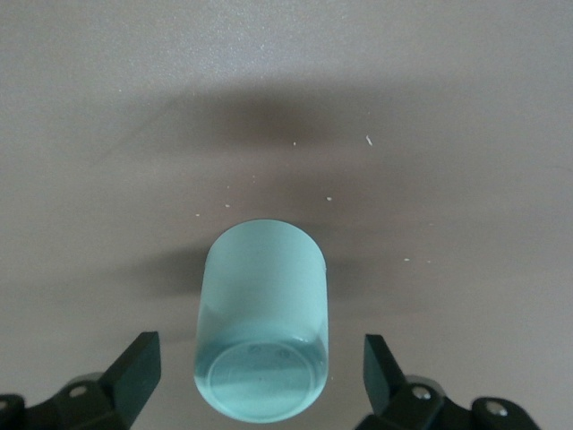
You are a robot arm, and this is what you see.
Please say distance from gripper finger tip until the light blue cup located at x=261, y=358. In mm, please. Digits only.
30
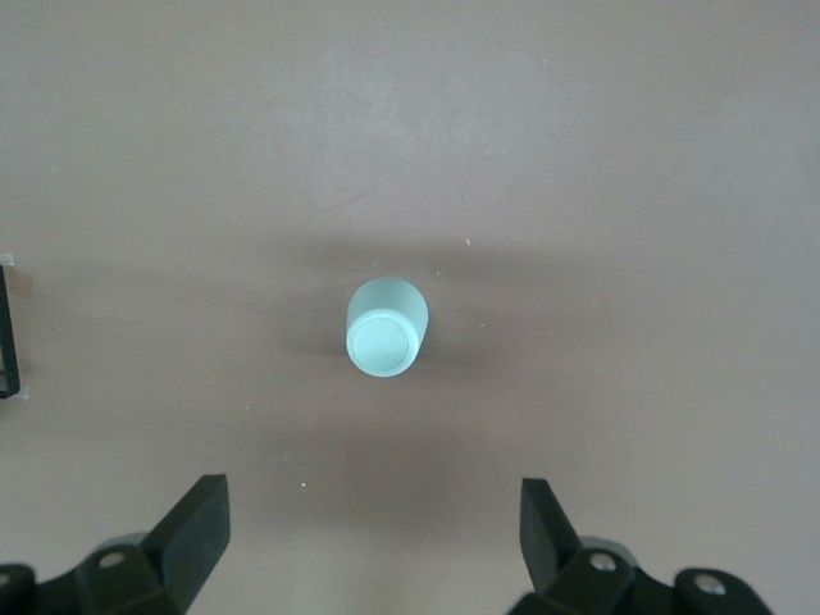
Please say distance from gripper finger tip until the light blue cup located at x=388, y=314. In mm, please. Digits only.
223
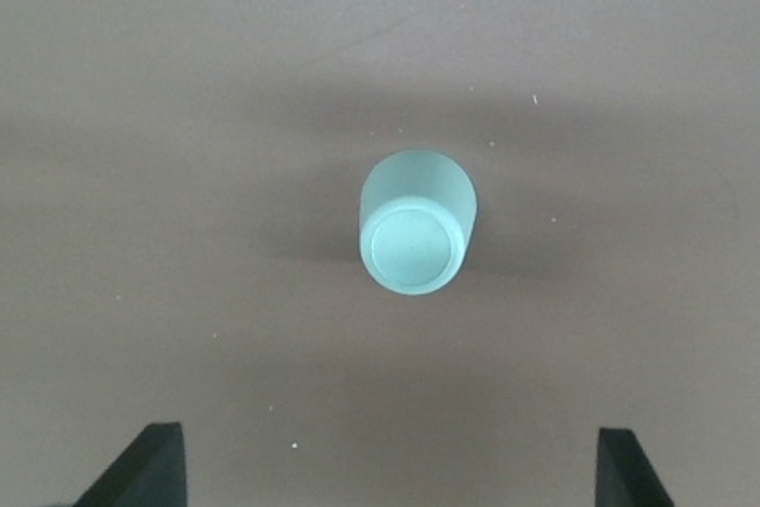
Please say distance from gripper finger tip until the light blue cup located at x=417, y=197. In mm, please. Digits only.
217
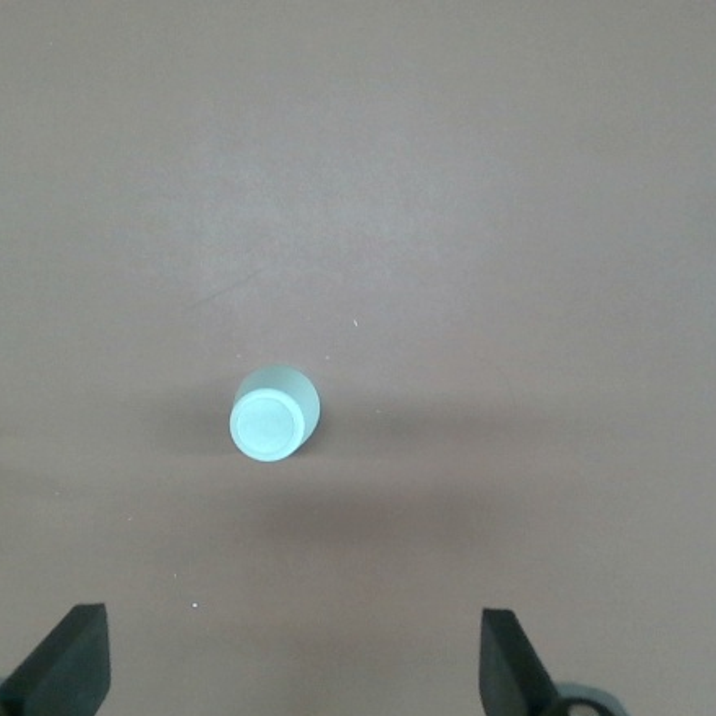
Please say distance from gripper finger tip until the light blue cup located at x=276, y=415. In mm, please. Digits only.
315
